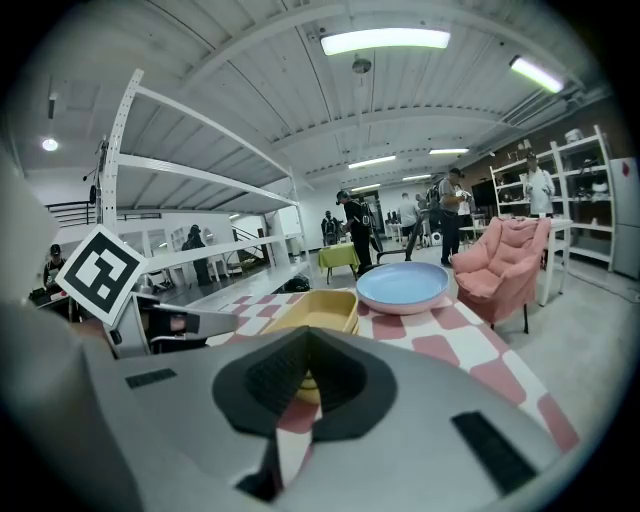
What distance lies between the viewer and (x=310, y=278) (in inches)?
85.49

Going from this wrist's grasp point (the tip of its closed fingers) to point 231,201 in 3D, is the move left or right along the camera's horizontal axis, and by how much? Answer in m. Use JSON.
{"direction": "left", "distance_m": 0.725}

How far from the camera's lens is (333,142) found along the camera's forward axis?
288.6 centimetres

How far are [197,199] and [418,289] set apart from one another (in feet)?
4.780

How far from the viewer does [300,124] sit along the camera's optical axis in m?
2.165

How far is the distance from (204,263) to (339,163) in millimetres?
4753

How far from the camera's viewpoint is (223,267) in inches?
149.53

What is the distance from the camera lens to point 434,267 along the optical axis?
373 mm

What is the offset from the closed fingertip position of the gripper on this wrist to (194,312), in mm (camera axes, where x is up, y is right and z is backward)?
(-4, -111, -17)

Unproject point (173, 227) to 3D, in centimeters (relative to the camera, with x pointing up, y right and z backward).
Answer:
(89.3, -439.8, -375.6)

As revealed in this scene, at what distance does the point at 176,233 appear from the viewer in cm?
376.8

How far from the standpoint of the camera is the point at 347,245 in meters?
2.589

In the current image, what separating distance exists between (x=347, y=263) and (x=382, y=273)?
2.169 meters

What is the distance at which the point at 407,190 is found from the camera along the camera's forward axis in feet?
15.048

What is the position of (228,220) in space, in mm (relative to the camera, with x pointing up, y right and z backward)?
(948, -2254, -3722)

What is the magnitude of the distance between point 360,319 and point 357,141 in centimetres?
394.1

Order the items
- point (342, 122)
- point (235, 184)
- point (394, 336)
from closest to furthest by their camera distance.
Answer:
point (394, 336)
point (235, 184)
point (342, 122)

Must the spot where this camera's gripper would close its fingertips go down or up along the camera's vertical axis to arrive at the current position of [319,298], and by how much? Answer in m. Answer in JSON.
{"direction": "down", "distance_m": 0.034}

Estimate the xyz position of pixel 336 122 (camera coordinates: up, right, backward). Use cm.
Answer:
(236.4, 43.3, -215.1)

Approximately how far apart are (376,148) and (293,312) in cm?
454.0

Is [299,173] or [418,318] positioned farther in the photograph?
[299,173]

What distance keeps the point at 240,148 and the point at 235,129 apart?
120.8cm

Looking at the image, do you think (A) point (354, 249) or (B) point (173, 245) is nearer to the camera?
(A) point (354, 249)

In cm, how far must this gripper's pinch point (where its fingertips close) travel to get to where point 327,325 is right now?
18.1

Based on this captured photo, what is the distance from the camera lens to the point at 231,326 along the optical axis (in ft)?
0.532

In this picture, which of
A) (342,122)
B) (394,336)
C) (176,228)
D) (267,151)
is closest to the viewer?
(394,336)

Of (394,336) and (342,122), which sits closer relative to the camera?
(394,336)
